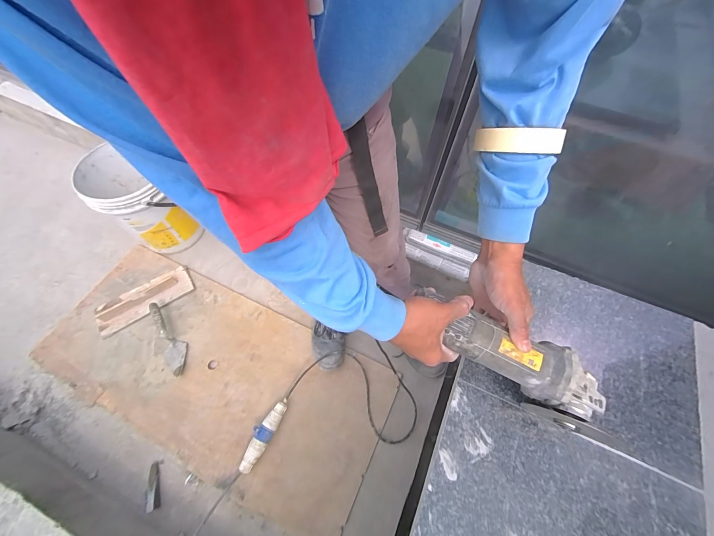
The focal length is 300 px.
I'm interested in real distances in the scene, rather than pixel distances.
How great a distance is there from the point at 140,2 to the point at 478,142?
13.48 inches

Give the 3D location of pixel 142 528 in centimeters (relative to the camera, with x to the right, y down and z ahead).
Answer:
(-59.4, 71.9, 83.3)

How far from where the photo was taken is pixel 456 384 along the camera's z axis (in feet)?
1.485

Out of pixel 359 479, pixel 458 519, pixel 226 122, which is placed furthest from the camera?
pixel 359 479

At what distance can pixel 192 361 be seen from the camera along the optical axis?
1063 millimetres

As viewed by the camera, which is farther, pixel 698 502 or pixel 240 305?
pixel 240 305

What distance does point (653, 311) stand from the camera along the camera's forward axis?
1.661 ft

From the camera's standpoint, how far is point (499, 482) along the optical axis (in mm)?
398

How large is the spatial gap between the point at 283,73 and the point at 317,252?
150mm

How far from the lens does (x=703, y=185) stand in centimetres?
59.9

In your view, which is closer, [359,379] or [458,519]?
[458,519]

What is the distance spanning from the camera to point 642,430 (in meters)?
0.426

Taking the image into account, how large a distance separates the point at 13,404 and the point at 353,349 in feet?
3.757

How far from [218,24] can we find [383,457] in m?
1.073

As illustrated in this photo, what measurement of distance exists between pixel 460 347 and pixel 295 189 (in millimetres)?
274

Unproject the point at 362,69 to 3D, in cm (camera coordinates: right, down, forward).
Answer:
(0.5, -16.6, 25.3)

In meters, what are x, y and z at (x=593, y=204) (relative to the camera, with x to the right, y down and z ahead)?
(0.622, -0.167, 0.792)

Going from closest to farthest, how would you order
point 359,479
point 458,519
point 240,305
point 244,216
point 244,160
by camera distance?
point 244,160 → point 244,216 → point 458,519 → point 359,479 → point 240,305

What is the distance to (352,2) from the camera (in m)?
0.201

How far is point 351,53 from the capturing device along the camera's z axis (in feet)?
0.773

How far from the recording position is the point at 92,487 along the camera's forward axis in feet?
2.875

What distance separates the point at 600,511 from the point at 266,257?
51.8 centimetres

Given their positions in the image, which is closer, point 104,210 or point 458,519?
point 458,519
